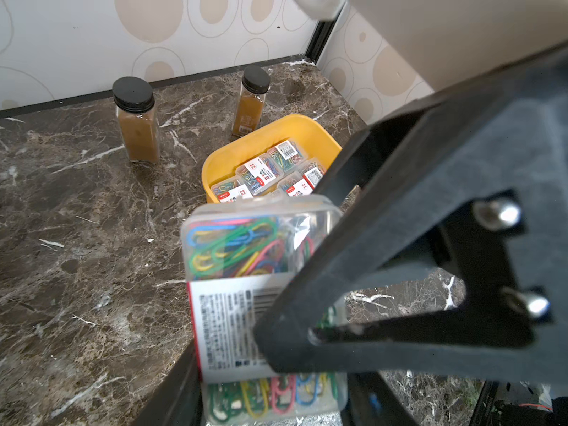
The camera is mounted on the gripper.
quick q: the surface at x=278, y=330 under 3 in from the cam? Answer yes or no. Yes
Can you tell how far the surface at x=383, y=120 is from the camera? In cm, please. About 9.8 cm
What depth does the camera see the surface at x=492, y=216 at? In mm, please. About 53 mm
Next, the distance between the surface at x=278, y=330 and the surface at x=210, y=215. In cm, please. About 3.5 cm
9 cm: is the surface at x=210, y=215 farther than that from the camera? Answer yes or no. No
